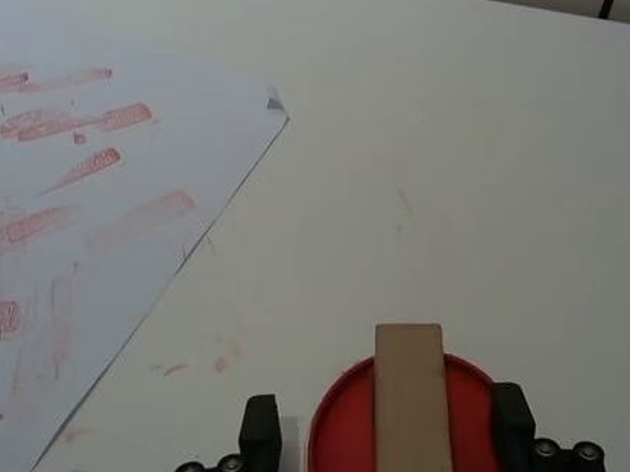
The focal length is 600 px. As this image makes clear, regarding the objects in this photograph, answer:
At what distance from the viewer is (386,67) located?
284mm

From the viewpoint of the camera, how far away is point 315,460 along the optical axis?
0.17 m

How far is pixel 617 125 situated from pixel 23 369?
0.828 ft

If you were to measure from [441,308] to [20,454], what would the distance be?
0.470 ft

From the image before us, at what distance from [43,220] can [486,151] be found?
183mm

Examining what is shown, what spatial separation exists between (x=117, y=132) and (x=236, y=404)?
0.14 meters

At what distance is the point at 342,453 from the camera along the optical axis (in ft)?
0.55

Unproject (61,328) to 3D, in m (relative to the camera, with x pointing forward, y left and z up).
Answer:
(0.216, 0.088, -0.033)

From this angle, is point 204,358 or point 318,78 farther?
point 318,78

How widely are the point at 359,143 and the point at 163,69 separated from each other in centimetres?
10.6

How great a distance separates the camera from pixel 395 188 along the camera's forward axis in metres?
0.24

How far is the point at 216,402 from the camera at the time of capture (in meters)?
0.20

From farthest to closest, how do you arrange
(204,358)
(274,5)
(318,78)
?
(274,5) → (318,78) → (204,358)

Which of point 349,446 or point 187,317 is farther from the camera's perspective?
point 187,317

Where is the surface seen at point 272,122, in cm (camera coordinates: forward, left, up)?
(27.1, 1.8, 5.1)

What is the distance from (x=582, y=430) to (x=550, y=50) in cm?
18.3

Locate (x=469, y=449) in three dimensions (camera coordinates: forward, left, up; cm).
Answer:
(16.7, -4.5, -6.2)

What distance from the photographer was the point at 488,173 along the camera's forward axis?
245mm

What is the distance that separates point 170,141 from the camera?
26.8cm

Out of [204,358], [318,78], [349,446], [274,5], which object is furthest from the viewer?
[274,5]

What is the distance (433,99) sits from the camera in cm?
27.1

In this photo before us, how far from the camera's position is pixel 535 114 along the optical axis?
260 mm

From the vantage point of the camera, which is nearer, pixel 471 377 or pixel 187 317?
pixel 471 377
